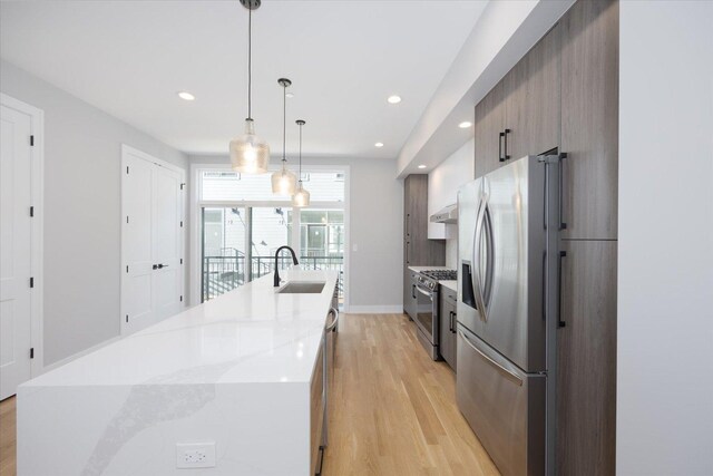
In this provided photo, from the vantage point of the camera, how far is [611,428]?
120cm

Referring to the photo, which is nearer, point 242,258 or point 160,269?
point 160,269

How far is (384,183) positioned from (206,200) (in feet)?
10.5

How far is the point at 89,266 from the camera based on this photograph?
3.50m

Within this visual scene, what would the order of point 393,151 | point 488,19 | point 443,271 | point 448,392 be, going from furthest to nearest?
point 393,151 → point 443,271 → point 448,392 → point 488,19

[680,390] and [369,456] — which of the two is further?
[369,456]

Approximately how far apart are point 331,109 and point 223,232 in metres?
3.36

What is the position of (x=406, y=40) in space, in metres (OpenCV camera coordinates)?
(0.36, -1.42, 2.31)

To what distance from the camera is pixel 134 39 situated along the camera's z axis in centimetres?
231

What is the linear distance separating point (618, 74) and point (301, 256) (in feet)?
17.2

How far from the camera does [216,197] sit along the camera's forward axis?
580cm

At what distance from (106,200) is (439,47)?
12.8ft

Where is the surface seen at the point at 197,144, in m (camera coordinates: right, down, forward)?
(-2.45, -1.45, 4.96)

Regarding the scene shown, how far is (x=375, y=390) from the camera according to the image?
2781 millimetres

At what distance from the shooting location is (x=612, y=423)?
3.91 feet

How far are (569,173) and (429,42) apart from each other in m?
1.49

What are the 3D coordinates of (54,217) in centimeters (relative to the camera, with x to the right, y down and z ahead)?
(-289, -19, 307)

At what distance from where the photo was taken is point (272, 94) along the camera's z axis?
10.5 feet

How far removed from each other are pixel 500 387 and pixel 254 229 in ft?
16.2

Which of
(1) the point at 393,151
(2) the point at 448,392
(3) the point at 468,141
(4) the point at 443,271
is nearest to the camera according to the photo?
(2) the point at 448,392

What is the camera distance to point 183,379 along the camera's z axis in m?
0.95

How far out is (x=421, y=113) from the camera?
3.67m

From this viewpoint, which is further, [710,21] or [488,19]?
[488,19]
